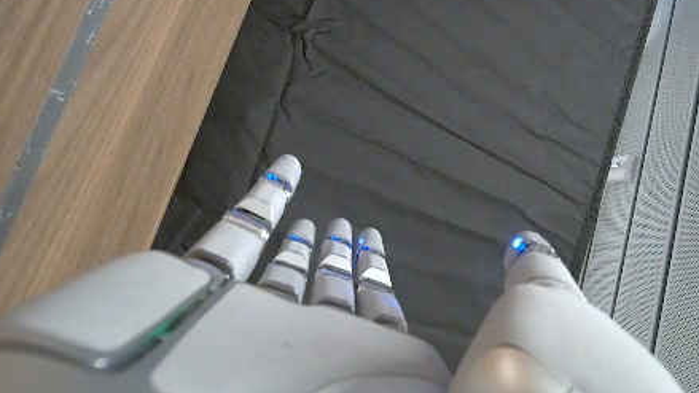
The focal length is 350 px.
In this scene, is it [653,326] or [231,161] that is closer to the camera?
[231,161]

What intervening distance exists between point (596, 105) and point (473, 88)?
357mm

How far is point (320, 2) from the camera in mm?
661

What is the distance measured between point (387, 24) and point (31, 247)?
62.1 centimetres

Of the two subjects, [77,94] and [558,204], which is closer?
[77,94]

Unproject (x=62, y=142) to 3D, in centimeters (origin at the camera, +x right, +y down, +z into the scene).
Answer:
(-18.7, -3.2, 26.8)

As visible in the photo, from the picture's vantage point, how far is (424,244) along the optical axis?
0.700 meters

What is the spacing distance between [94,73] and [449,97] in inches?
24.01

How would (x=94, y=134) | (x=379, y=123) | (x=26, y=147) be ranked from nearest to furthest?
(x=26, y=147)
(x=94, y=134)
(x=379, y=123)

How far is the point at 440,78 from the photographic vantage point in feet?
2.397

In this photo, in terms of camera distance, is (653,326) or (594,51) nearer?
(594,51)

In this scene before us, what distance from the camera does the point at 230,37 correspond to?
0.507 m

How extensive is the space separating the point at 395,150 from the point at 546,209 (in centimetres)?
40.4

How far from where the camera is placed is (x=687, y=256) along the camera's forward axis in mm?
1183

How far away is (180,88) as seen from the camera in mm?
415

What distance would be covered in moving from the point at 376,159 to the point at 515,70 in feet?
1.303

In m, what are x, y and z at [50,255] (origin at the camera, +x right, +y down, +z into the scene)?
(-0.217, 0.042, 0.294)

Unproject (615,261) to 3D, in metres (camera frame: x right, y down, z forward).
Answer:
(1.239, 0.278, 1.466)

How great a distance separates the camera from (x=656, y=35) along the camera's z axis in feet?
5.482

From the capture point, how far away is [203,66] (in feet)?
1.487

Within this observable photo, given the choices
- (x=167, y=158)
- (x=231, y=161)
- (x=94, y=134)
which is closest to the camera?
(x=94, y=134)

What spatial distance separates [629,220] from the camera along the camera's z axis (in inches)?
57.70

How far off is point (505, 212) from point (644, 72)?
161.3cm
